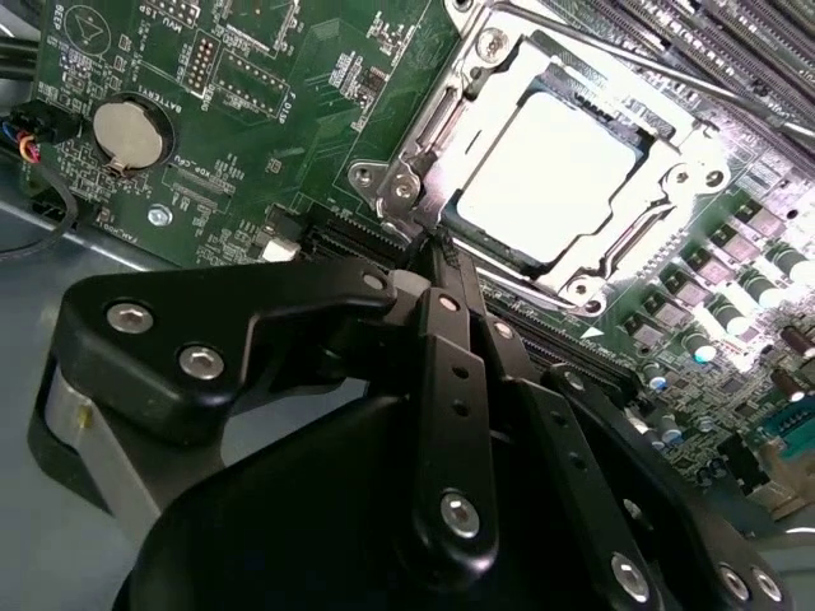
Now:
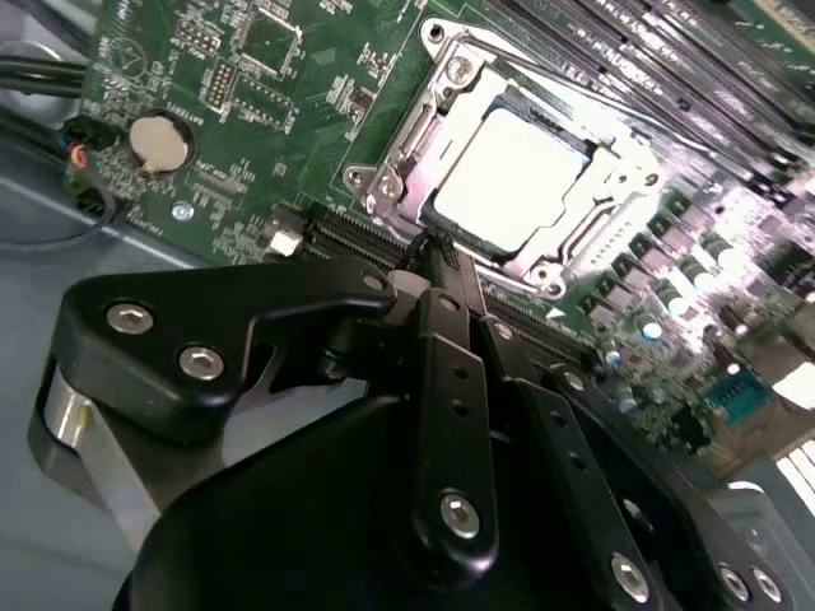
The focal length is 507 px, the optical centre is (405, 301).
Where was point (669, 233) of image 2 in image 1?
[732, 241]
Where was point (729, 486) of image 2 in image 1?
[787, 531]
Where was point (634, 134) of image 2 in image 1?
[698, 123]
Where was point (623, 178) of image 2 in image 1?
[682, 177]
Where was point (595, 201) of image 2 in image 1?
[647, 204]
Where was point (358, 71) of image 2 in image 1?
[367, 47]
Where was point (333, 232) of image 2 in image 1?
[336, 240]
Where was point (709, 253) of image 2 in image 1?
[776, 265]
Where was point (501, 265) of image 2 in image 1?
[533, 278]
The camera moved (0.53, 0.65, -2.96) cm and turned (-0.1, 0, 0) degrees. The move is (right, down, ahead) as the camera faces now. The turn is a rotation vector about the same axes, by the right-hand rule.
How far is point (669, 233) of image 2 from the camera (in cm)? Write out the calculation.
In image 1: (732, 241)
Lens distortion: small
Without the rotation = (732, 241) rotated by (0.1, 0, 0) degrees = (732, 240)
Parallax in x = 732 − 669 = 63 px
Pixels from centre = 732 − 405 = 327 px
Depth = (focal length × move right − pixels from centre × move ahead) ÷ parallax = (507 × 0.53 − 327 × (-2.96)) ÷ 63 = (268.71 − (-967.92)) ÷ 63 = 1236.63 ÷ 63 = 19.6 cm
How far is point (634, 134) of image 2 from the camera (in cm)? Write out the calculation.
In image 1: (698, 123)
Lens distortion: small
Without the rotation = (698, 123) rotated by (0.1, 0, 0) degrees = (698, 122)
Parallax in x = 698 − 634 = 64 px
Pixels from centre = 698 − 405 = 293 px
Depth = (focal length × move right − pixels from centre × move ahead) ÷ parallax = (507 × 0.53 − 293 × (-2.96)) ÷ 64 = (268.71 − (-867.28)) ÷ 64 = 1135.99 ÷ 64 = 17.7 cm
